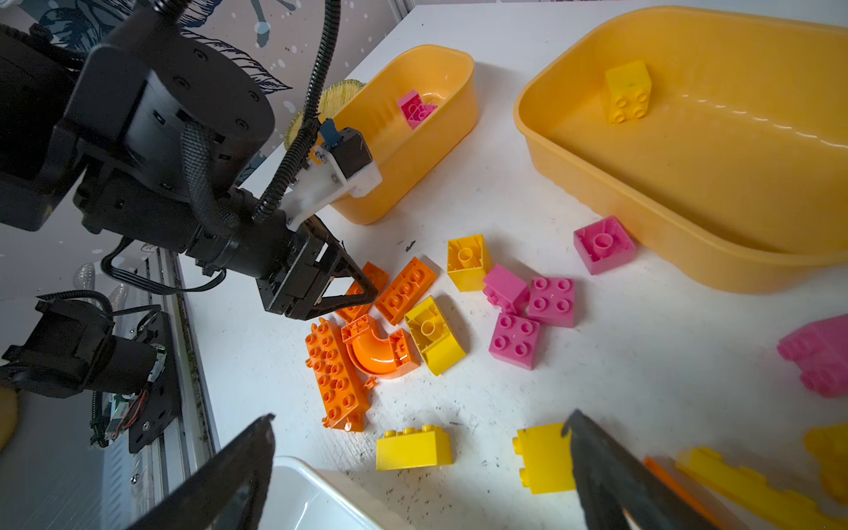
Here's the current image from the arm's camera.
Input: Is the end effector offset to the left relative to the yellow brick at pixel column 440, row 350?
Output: Yep.
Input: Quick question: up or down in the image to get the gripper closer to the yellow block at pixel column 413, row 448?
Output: Down.
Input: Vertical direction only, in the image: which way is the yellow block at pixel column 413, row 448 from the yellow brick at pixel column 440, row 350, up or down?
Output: Down.
